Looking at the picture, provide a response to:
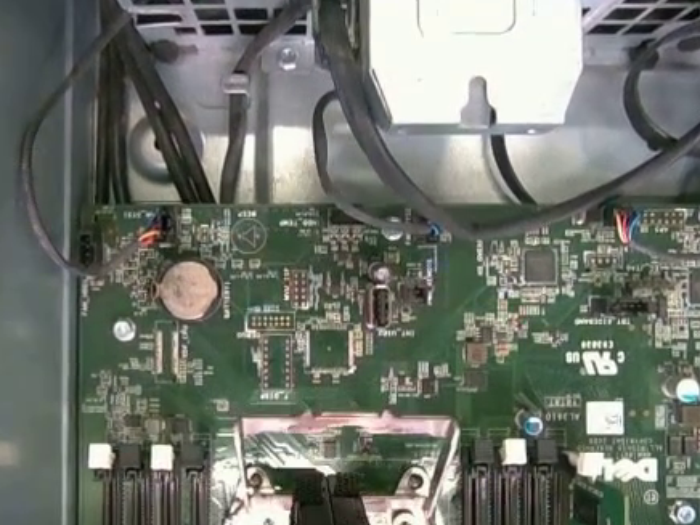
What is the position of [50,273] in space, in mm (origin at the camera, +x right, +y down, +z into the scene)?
(-97, 4, 198)

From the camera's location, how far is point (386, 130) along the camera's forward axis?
0.151m

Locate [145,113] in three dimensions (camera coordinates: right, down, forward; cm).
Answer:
(-7.8, -5.7, 23.5)

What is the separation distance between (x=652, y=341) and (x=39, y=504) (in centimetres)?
21.2

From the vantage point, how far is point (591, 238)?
0.231 metres

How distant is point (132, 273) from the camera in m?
0.219

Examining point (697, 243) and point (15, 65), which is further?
point (697, 243)

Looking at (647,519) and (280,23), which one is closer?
(280,23)

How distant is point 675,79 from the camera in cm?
25.0

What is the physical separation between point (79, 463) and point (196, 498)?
43mm

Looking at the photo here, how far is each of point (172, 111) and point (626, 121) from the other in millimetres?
169

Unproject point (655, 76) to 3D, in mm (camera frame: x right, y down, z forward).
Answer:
(115, -70, 249)

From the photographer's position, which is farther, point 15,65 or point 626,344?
point 626,344

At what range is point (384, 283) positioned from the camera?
8.43 inches

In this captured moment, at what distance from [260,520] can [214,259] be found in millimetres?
90

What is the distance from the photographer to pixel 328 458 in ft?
0.721

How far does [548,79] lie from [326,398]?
5.05 inches

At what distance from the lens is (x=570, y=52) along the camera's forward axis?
0.148 meters

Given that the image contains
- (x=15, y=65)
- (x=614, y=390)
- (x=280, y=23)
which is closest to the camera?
(x=15, y=65)

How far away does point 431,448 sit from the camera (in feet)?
0.732

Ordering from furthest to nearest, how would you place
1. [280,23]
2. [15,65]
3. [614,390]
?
[614,390], [280,23], [15,65]

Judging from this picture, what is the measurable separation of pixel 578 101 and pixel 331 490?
17.4cm

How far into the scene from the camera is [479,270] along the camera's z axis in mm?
228
